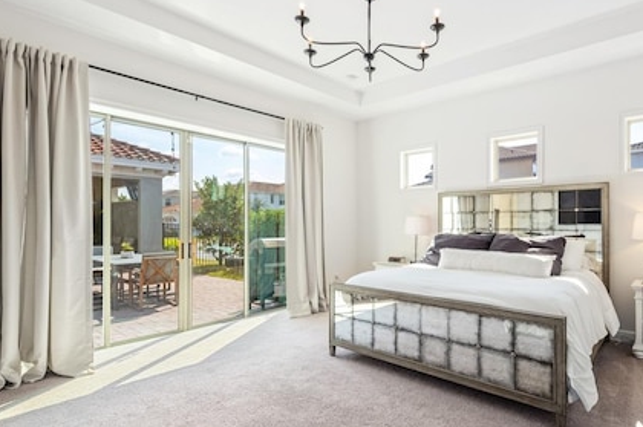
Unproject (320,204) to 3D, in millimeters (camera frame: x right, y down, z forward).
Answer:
(39, -115, 5575)

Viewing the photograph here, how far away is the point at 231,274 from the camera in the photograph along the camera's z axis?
514cm

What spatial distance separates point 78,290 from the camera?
3.62 metres

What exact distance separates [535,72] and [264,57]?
293cm

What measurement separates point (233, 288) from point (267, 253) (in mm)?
632

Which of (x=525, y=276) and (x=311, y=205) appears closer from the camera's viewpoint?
(x=525, y=276)

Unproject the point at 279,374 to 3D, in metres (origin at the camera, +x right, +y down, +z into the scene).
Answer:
(-0.32, 1.32, 3.25)

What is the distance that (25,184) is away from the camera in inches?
136

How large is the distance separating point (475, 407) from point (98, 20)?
4.16 meters

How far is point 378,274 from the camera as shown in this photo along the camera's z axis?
3539 mm

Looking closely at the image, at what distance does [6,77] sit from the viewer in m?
3.37

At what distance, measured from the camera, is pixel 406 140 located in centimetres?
561

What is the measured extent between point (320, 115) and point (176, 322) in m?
3.27

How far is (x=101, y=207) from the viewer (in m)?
4.24

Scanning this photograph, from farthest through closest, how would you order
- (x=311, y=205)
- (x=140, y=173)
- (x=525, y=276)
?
(x=311, y=205) > (x=140, y=173) > (x=525, y=276)

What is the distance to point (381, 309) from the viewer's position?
10.7 feet

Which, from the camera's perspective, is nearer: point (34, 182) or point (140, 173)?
point (34, 182)

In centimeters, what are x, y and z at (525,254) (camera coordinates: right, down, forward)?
(190, 38, 337)

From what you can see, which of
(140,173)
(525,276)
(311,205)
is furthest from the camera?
(311,205)

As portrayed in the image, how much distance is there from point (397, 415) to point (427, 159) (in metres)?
3.90

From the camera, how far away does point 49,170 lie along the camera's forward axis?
3546 millimetres

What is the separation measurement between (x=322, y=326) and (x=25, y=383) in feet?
8.50

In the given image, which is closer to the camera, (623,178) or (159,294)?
(623,178)
